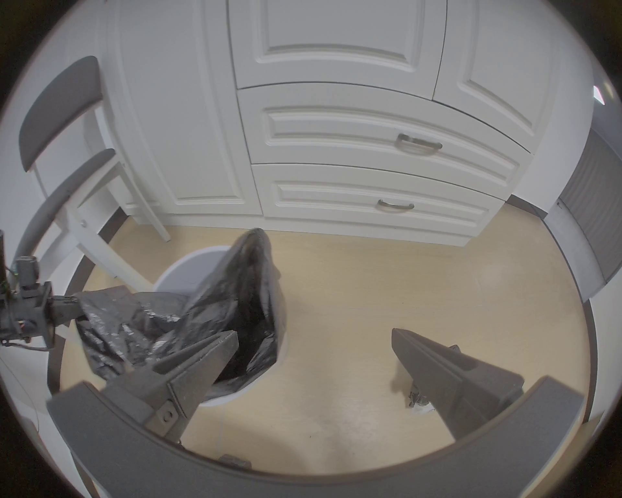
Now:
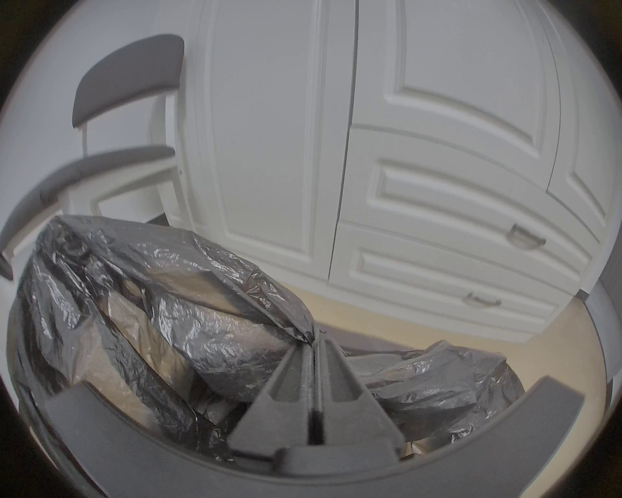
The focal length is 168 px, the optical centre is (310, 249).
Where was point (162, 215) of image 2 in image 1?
[119, 209]
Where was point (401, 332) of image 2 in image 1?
[334, 244]
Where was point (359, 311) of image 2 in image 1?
[297, 235]
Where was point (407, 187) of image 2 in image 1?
[291, 124]
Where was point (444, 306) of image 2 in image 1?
[363, 216]
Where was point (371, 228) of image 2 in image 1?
[276, 163]
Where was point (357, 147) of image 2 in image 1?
[246, 105]
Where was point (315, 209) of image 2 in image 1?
[232, 160]
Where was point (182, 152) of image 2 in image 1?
[120, 148]
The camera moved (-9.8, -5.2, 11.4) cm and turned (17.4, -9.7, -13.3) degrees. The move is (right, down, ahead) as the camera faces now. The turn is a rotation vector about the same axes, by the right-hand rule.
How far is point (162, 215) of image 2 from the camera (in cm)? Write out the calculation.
Match in image 1: (119, 209)
Lens distortion: too large to triangulate
Depth ≈ 77.5 cm
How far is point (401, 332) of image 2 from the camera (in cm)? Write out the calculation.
Match in image 1: (334, 244)
Lens distortion: too large to triangulate
Depth ≈ 40.2 cm
